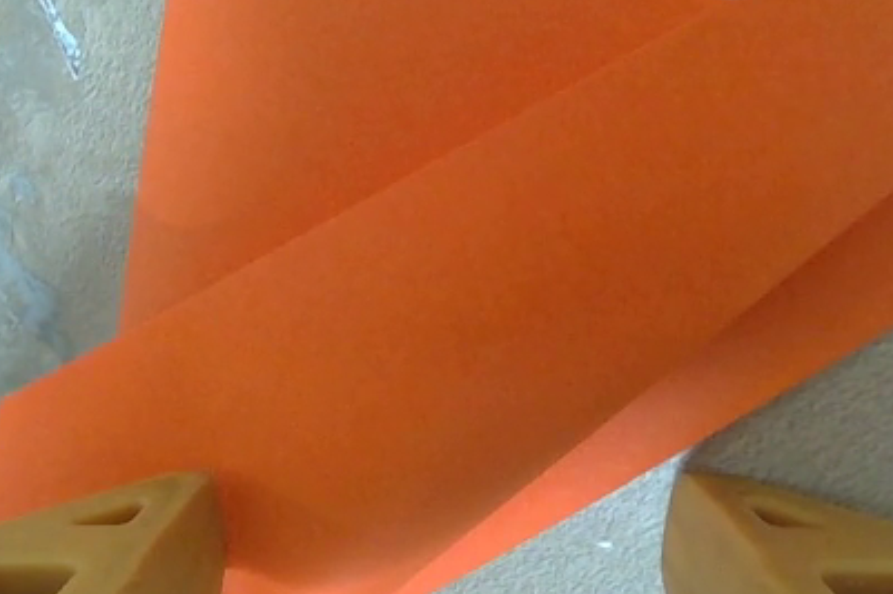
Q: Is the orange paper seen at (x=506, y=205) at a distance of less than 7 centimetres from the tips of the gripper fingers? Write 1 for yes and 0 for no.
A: 1
